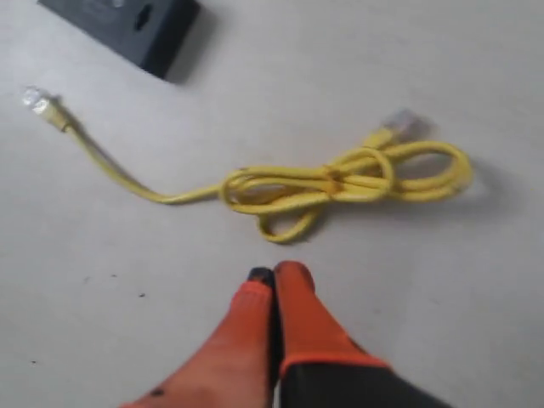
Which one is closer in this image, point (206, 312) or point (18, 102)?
point (206, 312)

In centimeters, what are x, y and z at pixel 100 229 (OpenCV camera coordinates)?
(-10.9, 2.7, 27.0)

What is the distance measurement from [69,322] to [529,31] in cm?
31.6

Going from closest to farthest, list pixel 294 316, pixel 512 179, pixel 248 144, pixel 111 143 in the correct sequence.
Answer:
pixel 294 316 → pixel 512 179 → pixel 248 144 → pixel 111 143

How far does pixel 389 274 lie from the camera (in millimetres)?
227

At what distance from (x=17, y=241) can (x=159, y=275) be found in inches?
4.16

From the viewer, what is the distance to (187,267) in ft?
0.839

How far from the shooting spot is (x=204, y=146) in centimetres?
25.5

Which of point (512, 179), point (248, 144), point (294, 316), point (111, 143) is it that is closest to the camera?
point (294, 316)

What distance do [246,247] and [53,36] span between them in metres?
0.192

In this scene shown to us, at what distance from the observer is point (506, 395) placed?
212mm

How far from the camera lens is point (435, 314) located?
0.221 m

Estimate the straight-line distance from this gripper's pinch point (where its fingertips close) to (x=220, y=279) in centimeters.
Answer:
13.6

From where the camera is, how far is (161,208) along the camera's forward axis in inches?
10.26

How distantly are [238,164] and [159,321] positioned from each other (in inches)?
4.28

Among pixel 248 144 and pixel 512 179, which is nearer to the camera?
pixel 512 179

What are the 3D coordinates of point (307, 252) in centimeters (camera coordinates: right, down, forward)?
(2.0, 3.7, 23.8)

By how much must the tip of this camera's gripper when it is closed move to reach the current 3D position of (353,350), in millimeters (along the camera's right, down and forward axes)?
(13, -5, -47)

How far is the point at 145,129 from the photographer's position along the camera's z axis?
0.264 meters

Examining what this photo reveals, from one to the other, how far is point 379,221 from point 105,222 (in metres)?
0.170

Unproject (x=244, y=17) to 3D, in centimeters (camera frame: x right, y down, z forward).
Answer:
(-1.6, -10.1, 25.1)

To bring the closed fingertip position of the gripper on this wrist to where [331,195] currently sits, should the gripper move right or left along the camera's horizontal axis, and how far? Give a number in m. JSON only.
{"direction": "right", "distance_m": 0.030}

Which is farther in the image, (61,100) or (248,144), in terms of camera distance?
(61,100)

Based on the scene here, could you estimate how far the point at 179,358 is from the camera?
0.839 feet

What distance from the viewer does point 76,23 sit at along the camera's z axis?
0.828 feet

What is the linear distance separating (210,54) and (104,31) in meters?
0.061

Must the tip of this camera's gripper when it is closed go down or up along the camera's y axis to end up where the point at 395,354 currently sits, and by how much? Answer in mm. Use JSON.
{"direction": "down", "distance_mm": 56}
